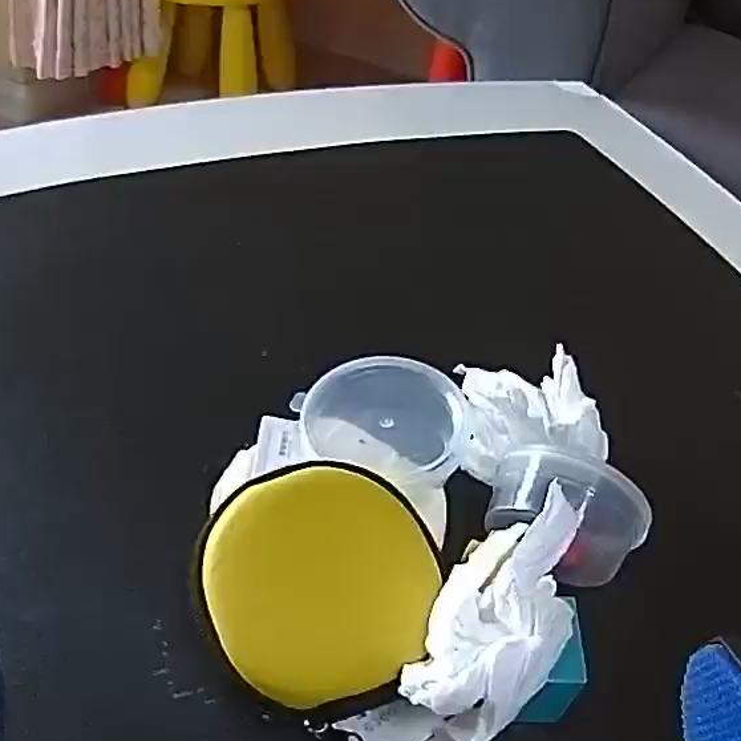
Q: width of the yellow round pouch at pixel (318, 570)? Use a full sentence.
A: The yellow round pouch at pixel (318, 570) is approximately 70 millimetres in width.
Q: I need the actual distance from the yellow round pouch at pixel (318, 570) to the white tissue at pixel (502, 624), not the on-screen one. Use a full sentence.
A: Measured point to point, the yellow round pouch at pixel (318, 570) and the white tissue at pixel (502, 624) are 55 millimetres apart.
